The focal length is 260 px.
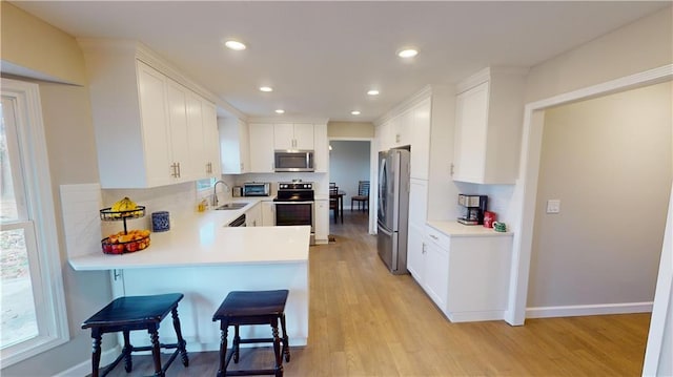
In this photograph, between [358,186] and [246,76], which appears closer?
[246,76]

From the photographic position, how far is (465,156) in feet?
8.58

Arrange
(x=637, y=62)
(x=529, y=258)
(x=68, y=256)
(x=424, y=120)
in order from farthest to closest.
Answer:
(x=424, y=120) → (x=529, y=258) → (x=68, y=256) → (x=637, y=62)

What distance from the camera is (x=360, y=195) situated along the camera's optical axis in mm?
8125

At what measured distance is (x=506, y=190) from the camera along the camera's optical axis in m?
2.48

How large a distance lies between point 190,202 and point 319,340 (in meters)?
2.35

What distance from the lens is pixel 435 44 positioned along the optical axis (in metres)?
1.74

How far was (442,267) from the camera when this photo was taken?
257cm

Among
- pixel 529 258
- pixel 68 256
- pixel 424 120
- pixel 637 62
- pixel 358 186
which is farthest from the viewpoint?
pixel 358 186

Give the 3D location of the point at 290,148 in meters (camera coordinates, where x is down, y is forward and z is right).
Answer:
(-0.73, 4.70, -0.84)

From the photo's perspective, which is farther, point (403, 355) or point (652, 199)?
point (652, 199)

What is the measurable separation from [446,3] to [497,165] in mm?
1564

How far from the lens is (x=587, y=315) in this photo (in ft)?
8.36

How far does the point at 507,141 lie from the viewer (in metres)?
2.30

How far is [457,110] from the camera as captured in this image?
8.98 ft

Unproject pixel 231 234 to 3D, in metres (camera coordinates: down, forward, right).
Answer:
(0.42, 2.33, -0.95)

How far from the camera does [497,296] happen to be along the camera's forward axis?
8.16ft

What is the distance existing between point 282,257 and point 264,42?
57.4 inches

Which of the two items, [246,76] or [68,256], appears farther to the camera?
[246,76]

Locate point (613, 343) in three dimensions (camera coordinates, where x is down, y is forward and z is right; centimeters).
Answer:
(131, 216, 233)

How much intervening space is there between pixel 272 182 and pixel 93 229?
10.9 feet

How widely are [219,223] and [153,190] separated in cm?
69

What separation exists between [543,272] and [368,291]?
5.83 ft
